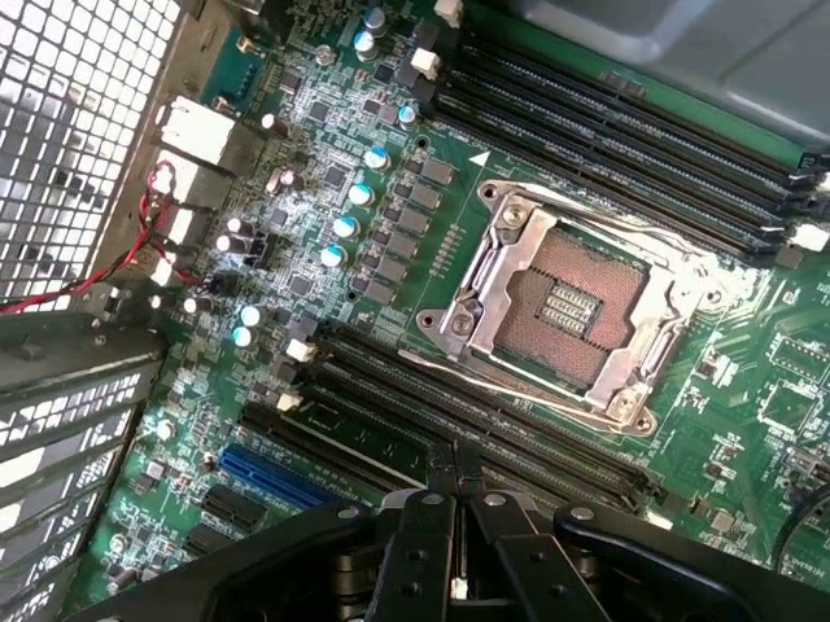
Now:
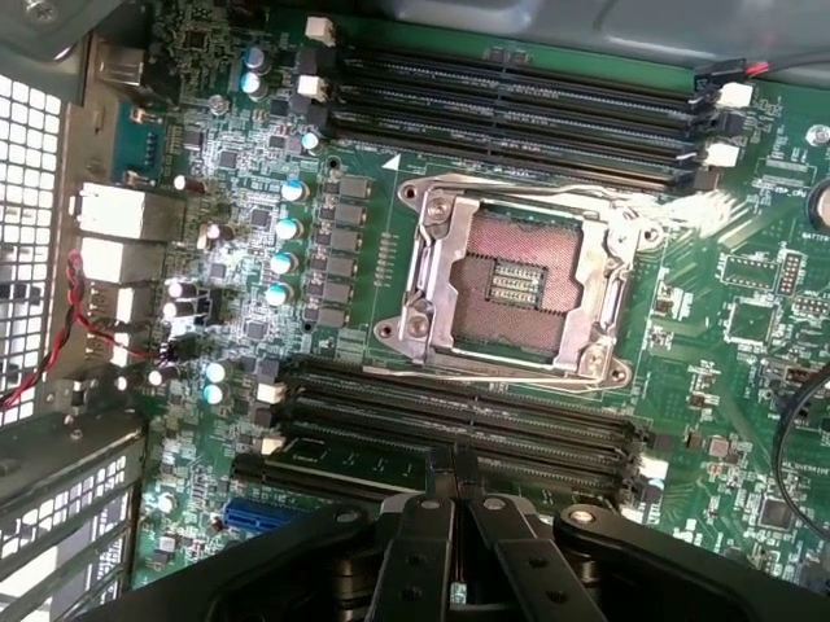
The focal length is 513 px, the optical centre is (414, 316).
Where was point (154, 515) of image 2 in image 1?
[150, 438]
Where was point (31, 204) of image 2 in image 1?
[125, 102]
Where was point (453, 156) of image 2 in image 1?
[542, 167]
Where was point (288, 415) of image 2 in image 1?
[312, 377]
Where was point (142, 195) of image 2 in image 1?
[231, 123]
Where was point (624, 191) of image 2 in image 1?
[700, 246]
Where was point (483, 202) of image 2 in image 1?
[559, 221]
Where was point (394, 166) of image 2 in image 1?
[481, 162]
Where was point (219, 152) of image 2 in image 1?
[312, 101]
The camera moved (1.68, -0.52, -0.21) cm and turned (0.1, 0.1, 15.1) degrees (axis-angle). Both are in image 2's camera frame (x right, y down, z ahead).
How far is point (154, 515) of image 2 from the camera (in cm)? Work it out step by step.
In image 1: (150, 438)
Lens distortion: small
Without the rotation = (150, 438) rotated by (-0.1, -0.1, -15.1) degrees = (190, 504)
Disparity in x = 190 - 154 = 36 px
Pixels from centre = 190 - 414 = -224 px
Depth = (focal length * move right - pixels from centre * move ahead) / disparity = (513 * 1.68 - (-224) * (-0.21)) / 36 = (861.84 - 47.04) / 36 = 814.8 / 36 = 22.6 cm
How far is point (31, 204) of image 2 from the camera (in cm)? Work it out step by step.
In image 1: (125, 102)
Lens distortion: small
Without the rotation = (125, 102) rotated by (-0.1, -0.1, -15.1) degrees = (78, 186)
Disparity in x = 78 - 31 = 47 px
Pixels from centre = 78 - 414 = -336 px
Depth = (focal length * move right - pixels from centre * move ahead) / disparity = (513 * 1.68 - (-336) * (-0.21)) / 47 = (861.84 - 70.56) / 47 = 791.28 / 47 = 16.8 cm
